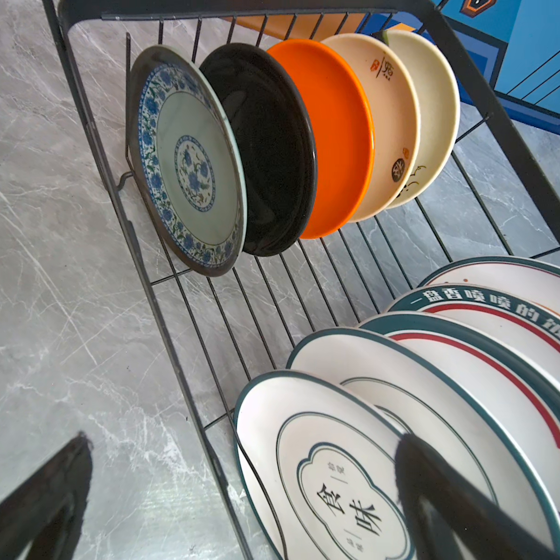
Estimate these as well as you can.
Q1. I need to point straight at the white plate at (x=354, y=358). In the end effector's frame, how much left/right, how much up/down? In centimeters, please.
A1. The alignment correction needed for the white plate at (x=354, y=358) in gripper coordinates is 6.8 centimeters right and 4.0 centimeters down.

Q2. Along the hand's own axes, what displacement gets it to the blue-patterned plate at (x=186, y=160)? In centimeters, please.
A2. Move 4.1 centimeters left, 5.3 centimeters up and 19.0 centimeters forward.

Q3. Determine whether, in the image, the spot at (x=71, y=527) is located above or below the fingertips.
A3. The spot at (x=71, y=527) appears below the fingertips in the image.

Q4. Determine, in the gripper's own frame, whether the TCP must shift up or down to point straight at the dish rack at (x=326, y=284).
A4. To aim directly at the dish rack at (x=326, y=284), the end effector must shift, in its own frame, down.

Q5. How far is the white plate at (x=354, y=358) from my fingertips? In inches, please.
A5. The white plate at (x=354, y=358) is 4.6 inches away.

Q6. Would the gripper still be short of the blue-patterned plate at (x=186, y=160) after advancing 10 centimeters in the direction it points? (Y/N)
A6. Y

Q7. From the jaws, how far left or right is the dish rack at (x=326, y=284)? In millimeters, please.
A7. Maybe 93 millimeters right.

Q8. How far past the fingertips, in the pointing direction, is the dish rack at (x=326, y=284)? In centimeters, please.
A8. Approx. 23.9 centimeters.

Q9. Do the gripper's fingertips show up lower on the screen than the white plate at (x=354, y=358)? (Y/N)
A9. Y.

